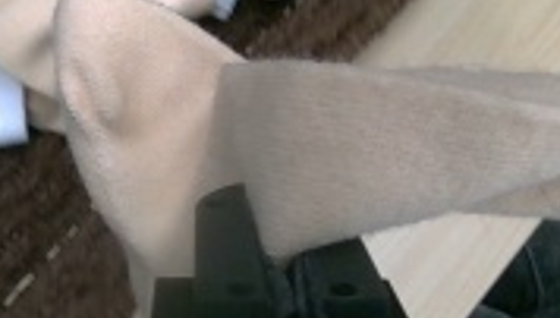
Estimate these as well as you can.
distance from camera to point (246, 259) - 3.5 inches.
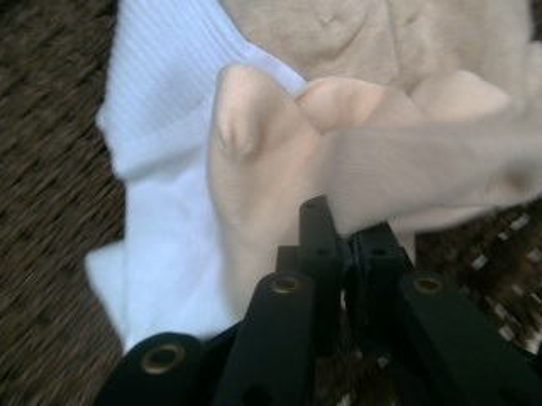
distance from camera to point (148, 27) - 5.5 inches.
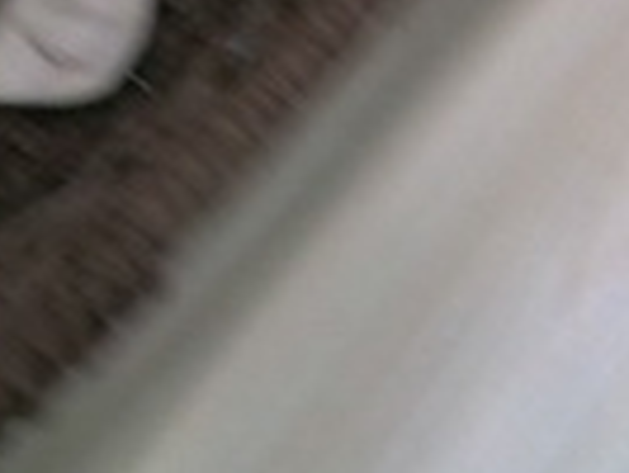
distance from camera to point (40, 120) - 8.8 inches.
